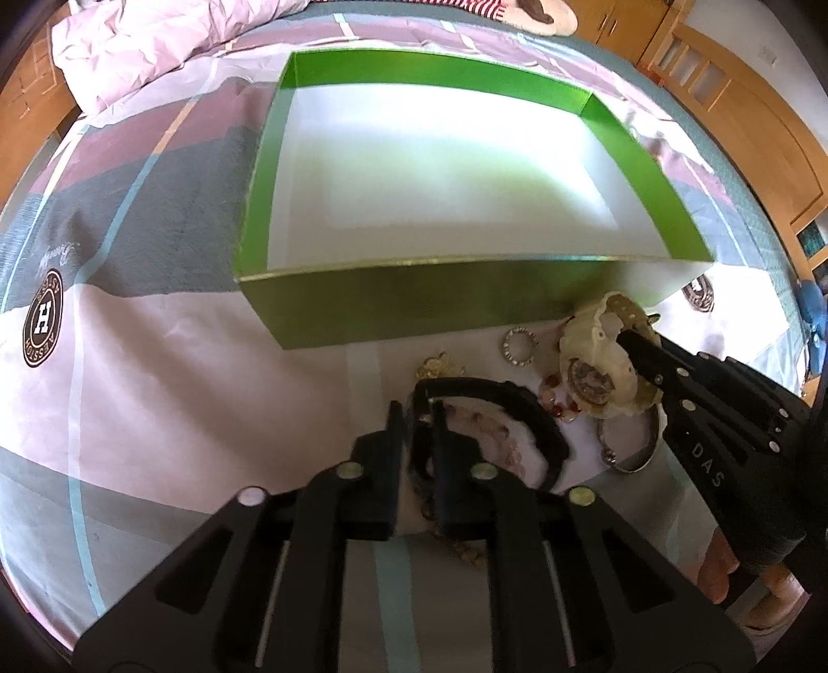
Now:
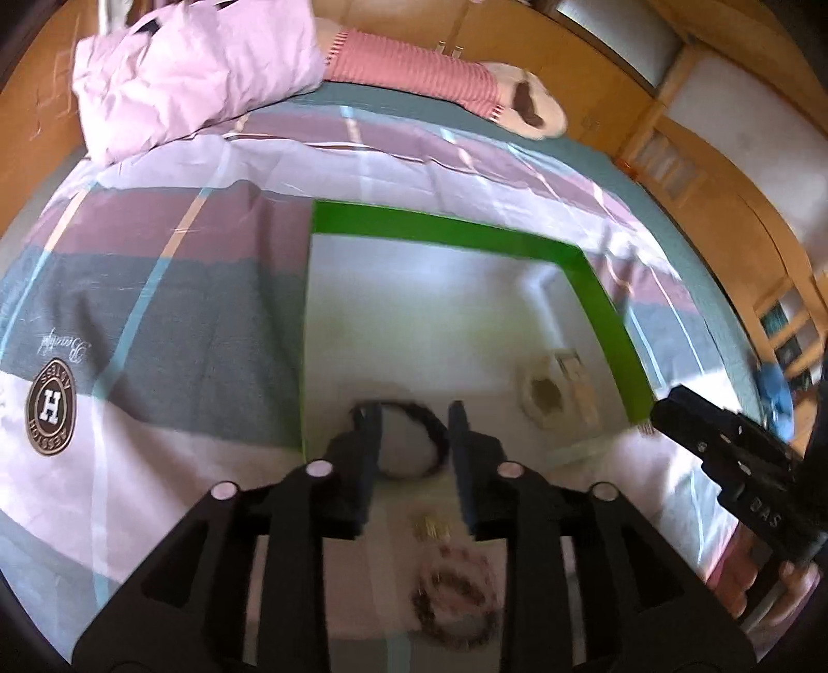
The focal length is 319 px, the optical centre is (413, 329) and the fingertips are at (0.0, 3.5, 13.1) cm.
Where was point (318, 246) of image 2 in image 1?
[304, 100]
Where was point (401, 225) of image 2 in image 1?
[392, 69]
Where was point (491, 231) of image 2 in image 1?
[497, 69]
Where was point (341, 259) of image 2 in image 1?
[332, 111]
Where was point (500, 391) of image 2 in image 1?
[524, 225]
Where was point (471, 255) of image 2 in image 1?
[475, 97]
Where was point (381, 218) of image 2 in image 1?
[369, 61]
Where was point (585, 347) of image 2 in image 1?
[617, 197]
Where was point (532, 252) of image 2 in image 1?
[548, 99]
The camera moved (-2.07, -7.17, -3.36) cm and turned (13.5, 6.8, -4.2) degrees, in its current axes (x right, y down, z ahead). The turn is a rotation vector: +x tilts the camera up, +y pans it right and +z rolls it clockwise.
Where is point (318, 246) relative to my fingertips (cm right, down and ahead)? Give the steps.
Same point in image 1: (304, 100)
Lens distortion: too large to triangulate
Estimated depth: about 25.8 cm
Right of the camera: about -8.2 cm
Down from the camera: about -7.1 cm
Offset = (right, down, depth) - fingertips = (-8.2, -7.1, 25.8) - (0.0, 3.5, 13.1) = (-8.2, -10.6, 12.7) cm
Between the fingers? no
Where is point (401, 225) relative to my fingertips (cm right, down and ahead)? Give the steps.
Same point in image 1: (392, 69)
Lens distortion: too large to triangulate
Estimated depth: about 25.8 cm
Right of the camera: about -1.1 cm
Down from the camera: about -8.7 cm
Offset = (right, down, depth) - fingertips = (-1.1, -8.7, 25.8) - (0.0, 3.5, 13.1) = (-1.1, -12.2, 12.7) cm
Between the fingers? no
